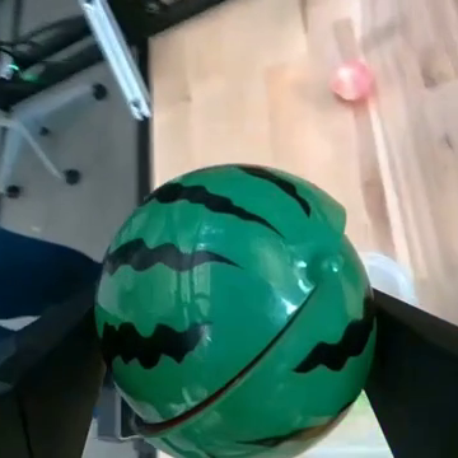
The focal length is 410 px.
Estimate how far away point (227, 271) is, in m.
0.067
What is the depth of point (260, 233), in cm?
6.9
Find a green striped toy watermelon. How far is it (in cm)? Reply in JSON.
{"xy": [237, 328], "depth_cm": 6.5}
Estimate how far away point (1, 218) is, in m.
1.974
